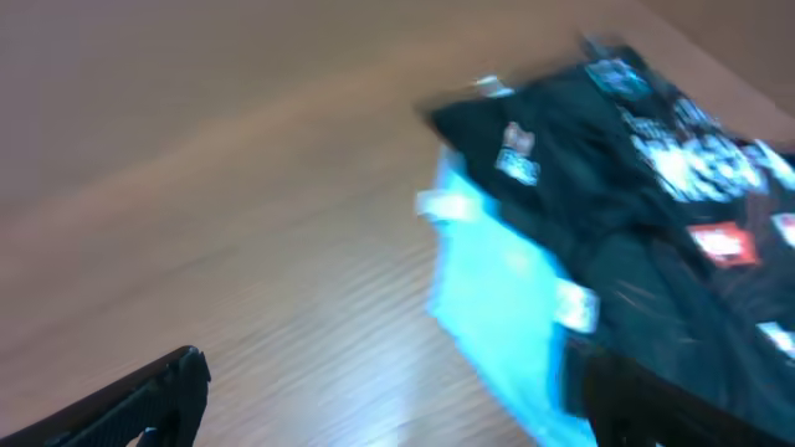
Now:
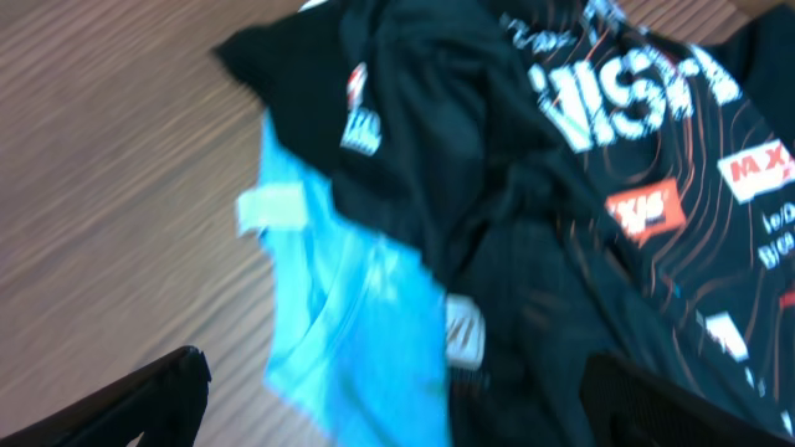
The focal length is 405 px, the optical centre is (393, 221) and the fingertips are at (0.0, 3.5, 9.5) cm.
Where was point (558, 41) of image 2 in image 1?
[652, 123]
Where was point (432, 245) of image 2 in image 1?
[565, 246]
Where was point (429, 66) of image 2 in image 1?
[571, 137]
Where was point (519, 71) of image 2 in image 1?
[626, 139]
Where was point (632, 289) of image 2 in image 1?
[706, 294]
